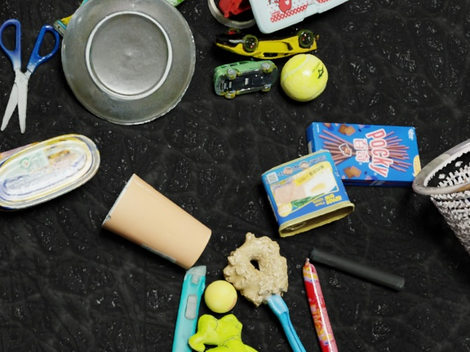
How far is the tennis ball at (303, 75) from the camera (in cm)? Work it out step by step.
Edge pixels: (279, 79), (328, 78)
Physical size: about 6.8 cm
Size in the image = sqrt((328 - 279)^2 + (79 - 78)^2) = 49 px
Focal length: about 750 px
Depth = focal length * physical size / size in the image = 750 * 6.8 / 49 = 104.1 cm
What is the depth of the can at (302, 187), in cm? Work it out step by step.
Edge pixels: (270, 206), (341, 180)
Physical size: about 9.8 cm
Size in the image = sqrt((341 - 270)^2 + (206 - 180)^2) = 76 px
Depth = focal length * physical size / size in the image = 750 * 9.8 / 76 = 96.7 cm
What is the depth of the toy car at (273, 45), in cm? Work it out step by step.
Edge pixels: (215, 45), (317, 44)
Physical size: about 14.5 cm
Size in the image = sqrt((317 - 215)^2 + (45 - 44)^2) = 102 px
Depth = focal length * physical size / size in the image = 750 * 14.5 / 102 = 106.6 cm
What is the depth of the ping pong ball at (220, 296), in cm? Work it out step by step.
Edge pixels: (203, 296), (237, 296)
Physical size: about 4.3 cm
Size in the image = 237 - 203 = 34 px
Depth = focal length * physical size / size in the image = 750 * 4.3 / 34 = 94.9 cm
